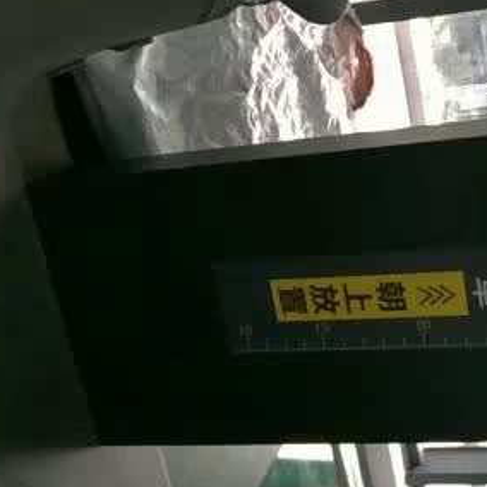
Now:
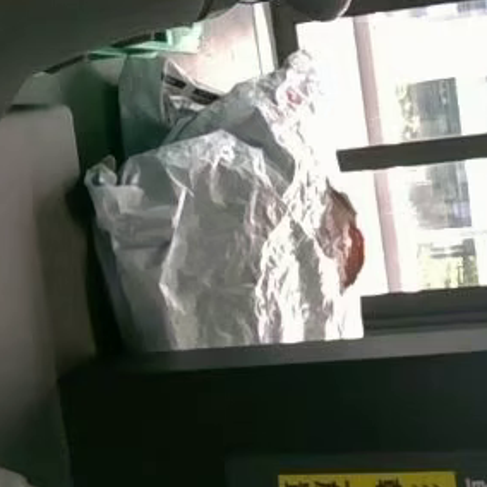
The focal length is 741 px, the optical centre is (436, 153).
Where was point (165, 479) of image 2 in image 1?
[152, 289]
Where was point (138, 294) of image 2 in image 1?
[112, 100]
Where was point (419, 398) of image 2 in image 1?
[423, 192]
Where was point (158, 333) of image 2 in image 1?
[139, 140]
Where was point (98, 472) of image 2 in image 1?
[82, 284]
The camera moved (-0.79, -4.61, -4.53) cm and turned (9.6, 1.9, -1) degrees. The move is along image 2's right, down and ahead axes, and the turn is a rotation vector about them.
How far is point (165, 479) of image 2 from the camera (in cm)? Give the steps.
Same point in image 1: (152, 289)
Lens distortion: small
Corrected for the turn = (152, 289) rotated by (-9.6, -1.9, 1) degrees = (106, 420)
Disparity in x = 106 − 165 = -59 px
Pixels from centre = 106 − 436 = -330 px
Depth = (focal length × move right − pixels from centre × move ahead) ÷ disparity = (741 × (-0.79) − (-330) × (-4.53)) ÷ (-59) = (-585.39 − 1494.9) ÷ (-59) = -2080.29 ÷ (-59) = 35.3 cm
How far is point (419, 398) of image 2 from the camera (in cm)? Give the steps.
Same point in image 1: (423, 192)
Lens distortion: small
Corrected for the turn = (423, 192) rotated by (-9.6, -1.9, 1) degrees = (396, 318)
Disparity in y = 318 − 398 = -80 px
Pixels from centre = 318 − 153 = 165 px
Depth = (focal length × move down − pixels from centre × move ahead) ÷ disparity = (741 × (-4.61) − 165 × (-4.53)) ÷ (-80) = (-3416.01 − (-747.45)) ÷ (-80) = -2668.56 ÷ (-80) = 33.4 cm
